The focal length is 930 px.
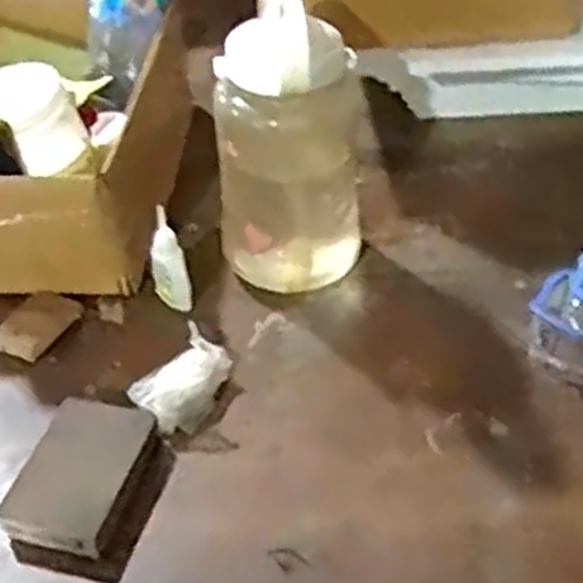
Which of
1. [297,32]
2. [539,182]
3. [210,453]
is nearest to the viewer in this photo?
[297,32]

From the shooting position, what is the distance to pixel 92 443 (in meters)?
0.631

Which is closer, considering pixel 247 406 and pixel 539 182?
pixel 247 406

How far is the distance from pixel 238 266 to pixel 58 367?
164mm

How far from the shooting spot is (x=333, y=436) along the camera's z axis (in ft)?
2.152

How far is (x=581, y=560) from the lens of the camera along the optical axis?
58.6cm

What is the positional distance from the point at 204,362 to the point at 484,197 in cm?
32.5

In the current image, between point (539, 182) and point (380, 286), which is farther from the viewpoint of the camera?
point (539, 182)

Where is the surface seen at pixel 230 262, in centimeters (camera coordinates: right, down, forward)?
(-5.0, -2.4, 77.4)

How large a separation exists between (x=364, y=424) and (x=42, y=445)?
0.717ft

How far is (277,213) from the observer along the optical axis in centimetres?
72.4

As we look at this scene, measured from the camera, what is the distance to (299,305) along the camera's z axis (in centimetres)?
76.6

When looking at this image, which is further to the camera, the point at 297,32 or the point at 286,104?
the point at 286,104

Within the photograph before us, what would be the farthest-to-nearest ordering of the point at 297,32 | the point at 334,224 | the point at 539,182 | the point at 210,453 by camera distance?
1. the point at 539,182
2. the point at 334,224
3. the point at 210,453
4. the point at 297,32

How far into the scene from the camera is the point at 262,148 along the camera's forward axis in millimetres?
694

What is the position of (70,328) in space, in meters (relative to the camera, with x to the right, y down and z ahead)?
(-0.174, 0.028, 0.745)

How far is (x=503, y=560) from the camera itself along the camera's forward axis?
591mm

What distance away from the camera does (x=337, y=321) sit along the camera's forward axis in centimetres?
76.7

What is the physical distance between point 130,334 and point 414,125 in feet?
1.146

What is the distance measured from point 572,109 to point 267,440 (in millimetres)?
498

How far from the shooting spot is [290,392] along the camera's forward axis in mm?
674

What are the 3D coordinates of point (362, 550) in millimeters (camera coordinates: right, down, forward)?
(45, 162, 596)

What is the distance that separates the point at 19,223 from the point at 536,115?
0.522 metres
